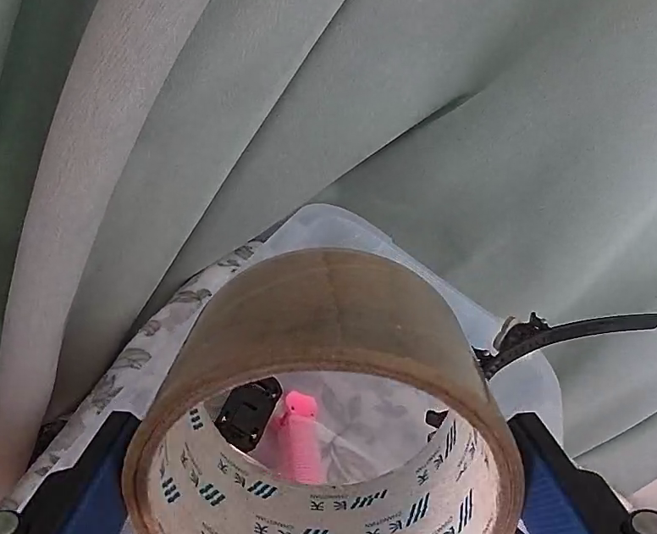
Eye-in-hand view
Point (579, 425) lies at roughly 47.5 cm from the camera.
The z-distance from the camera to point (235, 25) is 22.8 cm.
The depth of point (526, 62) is 31.7 cm.
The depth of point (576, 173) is 33.7 cm.
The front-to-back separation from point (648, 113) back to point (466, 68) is 4.9 cm.
